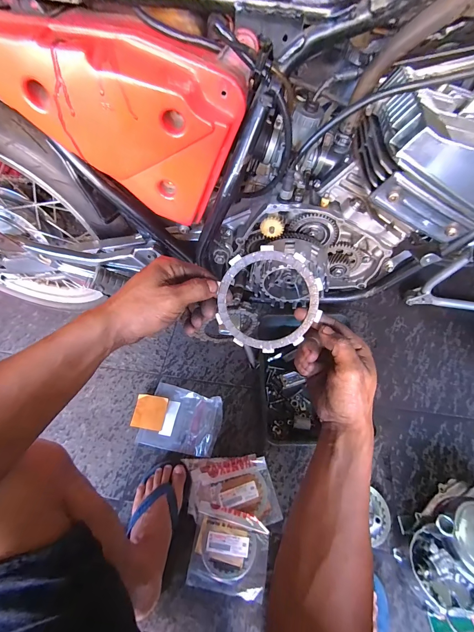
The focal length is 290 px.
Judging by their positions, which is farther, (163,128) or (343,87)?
(343,87)

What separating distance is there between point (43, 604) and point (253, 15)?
0.599m

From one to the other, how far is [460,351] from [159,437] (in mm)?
841

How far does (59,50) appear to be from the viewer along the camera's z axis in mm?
265

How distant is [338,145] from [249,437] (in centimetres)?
62.3

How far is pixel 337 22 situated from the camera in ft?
0.889

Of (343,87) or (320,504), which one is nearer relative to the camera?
(320,504)

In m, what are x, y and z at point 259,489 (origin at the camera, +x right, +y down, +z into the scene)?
(0.050, 0.384, 0.642)

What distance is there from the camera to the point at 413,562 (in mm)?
533

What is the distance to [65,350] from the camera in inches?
10.30

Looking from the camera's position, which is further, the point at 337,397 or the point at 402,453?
the point at 402,453

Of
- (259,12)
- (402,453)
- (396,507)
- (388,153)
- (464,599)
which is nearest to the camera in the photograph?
(259,12)

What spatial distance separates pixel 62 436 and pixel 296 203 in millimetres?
752

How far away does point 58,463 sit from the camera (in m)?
0.316

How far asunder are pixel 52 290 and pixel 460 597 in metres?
1.096

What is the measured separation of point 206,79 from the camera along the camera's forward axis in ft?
0.937

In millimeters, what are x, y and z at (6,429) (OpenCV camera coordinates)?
(-192, 95, 241)

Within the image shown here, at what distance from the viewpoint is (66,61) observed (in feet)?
0.886

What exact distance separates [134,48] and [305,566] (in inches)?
20.76

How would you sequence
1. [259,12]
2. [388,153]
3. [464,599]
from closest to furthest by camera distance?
[259,12] < [388,153] < [464,599]

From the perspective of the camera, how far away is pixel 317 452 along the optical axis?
336 mm

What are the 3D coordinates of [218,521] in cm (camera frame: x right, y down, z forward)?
(-3.8, 43.4, 61.0)

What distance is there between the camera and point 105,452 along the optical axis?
694 mm
